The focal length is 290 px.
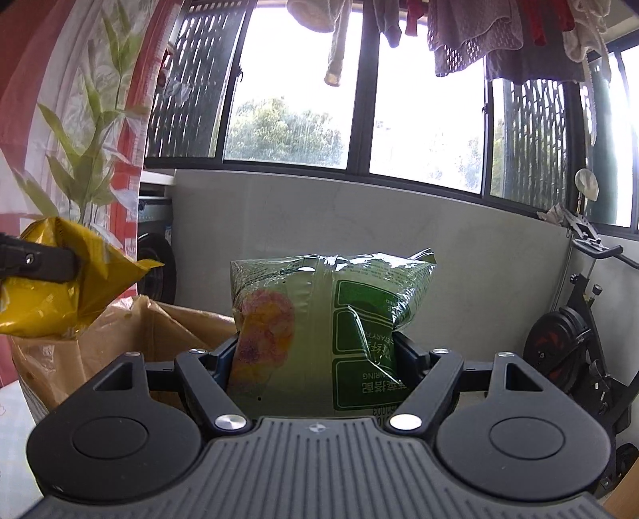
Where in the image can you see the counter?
[12,418]

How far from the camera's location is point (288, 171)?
1.445 meters

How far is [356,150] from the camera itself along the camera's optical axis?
146.4cm

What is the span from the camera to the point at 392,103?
4.638 feet

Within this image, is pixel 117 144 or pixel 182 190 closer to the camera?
pixel 117 144

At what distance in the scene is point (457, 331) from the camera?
1460mm

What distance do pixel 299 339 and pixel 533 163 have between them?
2095 mm

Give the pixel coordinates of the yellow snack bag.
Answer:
(60, 288)

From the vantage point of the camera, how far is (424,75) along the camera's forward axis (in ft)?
4.493

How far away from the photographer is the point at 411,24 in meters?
1.002

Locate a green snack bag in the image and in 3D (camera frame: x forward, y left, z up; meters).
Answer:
[319, 335], at (0.107, -0.001, -0.026)

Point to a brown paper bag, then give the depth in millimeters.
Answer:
[132, 335], 289 millimeters

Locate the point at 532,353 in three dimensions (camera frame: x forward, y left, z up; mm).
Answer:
(1255, -1167, -484)

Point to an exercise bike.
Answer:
(575, 331)

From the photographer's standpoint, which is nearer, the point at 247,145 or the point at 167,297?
the point at 167,297

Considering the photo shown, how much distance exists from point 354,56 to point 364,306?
5.635 feet

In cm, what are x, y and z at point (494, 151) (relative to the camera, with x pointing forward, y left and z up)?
(144.0, -103.6, 66.1)

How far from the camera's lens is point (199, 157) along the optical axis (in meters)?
1.497

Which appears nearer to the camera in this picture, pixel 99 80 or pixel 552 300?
pixel 99 80

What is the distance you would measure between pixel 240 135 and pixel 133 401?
1.621 meters

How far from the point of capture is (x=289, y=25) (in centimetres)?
131.2

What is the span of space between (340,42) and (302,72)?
1.622 feet
